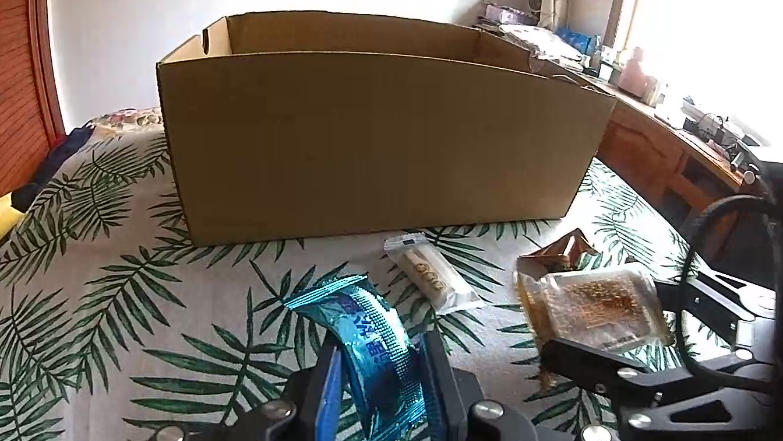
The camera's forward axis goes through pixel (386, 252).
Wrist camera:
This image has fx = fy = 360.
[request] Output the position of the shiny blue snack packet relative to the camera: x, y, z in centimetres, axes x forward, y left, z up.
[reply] (10.5, 0.3, -3.1)
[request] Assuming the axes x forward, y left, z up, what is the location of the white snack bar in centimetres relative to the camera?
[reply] (20.0, -2.6, -1.4)
